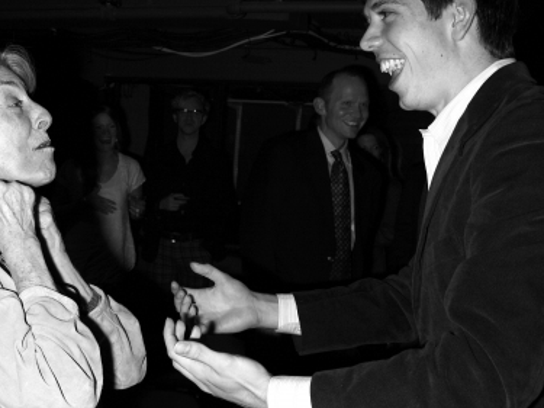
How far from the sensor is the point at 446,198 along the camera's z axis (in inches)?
45.2

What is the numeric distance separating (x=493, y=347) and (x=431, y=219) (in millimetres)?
348

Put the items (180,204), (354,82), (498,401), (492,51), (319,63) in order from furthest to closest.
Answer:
(319,63) → (180,204) → (354,82) → (492,51) → (498,401)

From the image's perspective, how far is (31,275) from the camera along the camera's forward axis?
1168mm

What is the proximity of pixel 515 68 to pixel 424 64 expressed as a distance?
203 millimetres

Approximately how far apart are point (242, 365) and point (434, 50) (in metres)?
0.79

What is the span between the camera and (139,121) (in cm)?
647

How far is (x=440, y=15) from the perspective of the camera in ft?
4.34

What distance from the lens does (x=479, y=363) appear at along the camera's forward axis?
915 millimetres

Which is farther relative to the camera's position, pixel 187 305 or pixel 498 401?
pixel 187 305

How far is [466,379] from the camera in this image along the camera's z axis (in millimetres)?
921

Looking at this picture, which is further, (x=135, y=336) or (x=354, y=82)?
(x=354, y=82)

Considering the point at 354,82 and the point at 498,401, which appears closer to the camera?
the point at 498,401

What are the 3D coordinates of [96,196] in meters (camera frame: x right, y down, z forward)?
(-1.14, -0.05, 3.86)

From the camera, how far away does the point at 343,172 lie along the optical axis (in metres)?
3.43

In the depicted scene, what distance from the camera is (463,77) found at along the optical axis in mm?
1319

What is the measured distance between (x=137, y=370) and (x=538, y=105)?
3.53ft

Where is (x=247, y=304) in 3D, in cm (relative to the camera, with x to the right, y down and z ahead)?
(-7, 26, 160)

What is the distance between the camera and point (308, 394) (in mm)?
1026

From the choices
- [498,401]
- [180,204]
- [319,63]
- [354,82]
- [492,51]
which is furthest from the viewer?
[319,63]

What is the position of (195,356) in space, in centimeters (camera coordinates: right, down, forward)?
(-14, 27, 109)

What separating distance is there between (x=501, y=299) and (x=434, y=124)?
566 millimetres

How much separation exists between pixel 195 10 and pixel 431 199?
14.5ft
